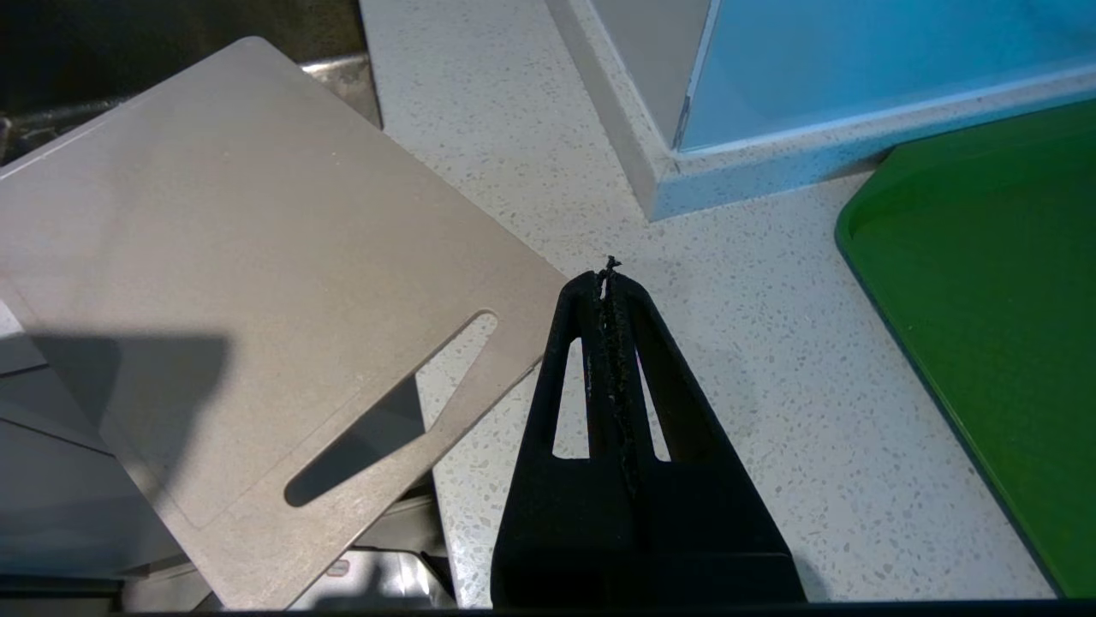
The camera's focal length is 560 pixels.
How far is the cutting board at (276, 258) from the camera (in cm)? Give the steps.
Physical size ≈ 24.8 cm
Edges: (100, 430), (395, 144)
Size in pixels = √((395 − 100)² + (430 − 144)²) = 411 px
Depth = focal length × physical size / size in pixels = 560 × 24.8 / 411 = 33.8 cm
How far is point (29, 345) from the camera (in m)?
0.336
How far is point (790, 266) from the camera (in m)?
0.353
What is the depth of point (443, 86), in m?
0.425
